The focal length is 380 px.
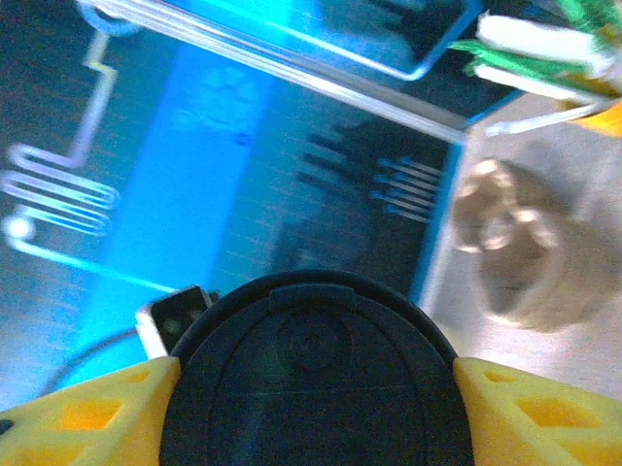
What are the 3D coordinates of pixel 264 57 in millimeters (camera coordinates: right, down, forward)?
(-97, -364, 768)

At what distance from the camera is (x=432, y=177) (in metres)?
0.829

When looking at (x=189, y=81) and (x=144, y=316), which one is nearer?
(x=144, y=316)

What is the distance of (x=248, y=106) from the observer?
2.554ft

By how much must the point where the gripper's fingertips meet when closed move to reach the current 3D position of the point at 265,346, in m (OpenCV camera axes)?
(-0.012, -0.009, -0.004)

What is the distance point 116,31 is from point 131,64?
71 mm

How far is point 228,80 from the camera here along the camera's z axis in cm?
77.6

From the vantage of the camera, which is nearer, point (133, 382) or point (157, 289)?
point (133, 382)

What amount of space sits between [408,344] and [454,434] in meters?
0.021

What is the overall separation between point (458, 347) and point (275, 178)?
1.507 feet

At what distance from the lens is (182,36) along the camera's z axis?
0.758 metres

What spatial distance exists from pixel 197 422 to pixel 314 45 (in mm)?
763

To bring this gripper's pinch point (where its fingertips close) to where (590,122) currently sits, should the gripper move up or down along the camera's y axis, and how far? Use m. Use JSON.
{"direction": "up", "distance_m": 0.127}

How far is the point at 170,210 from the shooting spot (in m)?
0.740

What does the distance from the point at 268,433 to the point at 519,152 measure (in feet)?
2.000

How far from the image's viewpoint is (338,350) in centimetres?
8.8

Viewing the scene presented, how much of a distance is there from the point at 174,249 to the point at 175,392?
2.265 feet

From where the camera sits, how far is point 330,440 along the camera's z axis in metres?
0.080

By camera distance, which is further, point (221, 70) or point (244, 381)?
point (221, 70)

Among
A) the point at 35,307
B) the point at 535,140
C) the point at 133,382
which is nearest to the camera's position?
the point at 133,382

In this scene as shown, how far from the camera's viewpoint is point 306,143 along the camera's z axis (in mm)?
791

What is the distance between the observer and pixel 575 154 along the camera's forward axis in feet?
1.495

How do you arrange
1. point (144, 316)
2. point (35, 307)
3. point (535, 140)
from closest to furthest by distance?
point (144, 316)
point (535, 140)
point (35, 307)

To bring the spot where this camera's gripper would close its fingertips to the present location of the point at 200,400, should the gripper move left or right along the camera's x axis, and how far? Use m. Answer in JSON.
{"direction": "left", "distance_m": 0.026}

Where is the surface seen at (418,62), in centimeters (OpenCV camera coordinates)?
(19.0, -31.3, 67.7)

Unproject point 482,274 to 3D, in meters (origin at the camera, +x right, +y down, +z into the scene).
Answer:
(0.187, 0.041, 0.417)

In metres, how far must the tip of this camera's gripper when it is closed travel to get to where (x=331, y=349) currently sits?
0.010
